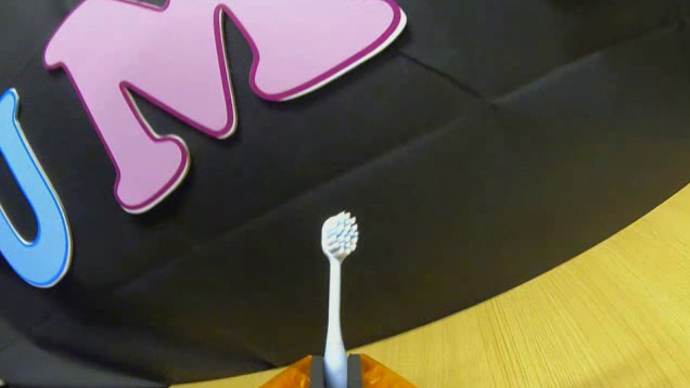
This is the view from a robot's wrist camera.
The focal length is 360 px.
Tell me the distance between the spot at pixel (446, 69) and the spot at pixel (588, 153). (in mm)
168mm
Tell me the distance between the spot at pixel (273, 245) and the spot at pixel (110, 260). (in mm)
255mm
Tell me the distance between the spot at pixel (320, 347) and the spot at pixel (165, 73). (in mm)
419mm
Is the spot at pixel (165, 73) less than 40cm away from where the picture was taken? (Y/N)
Y
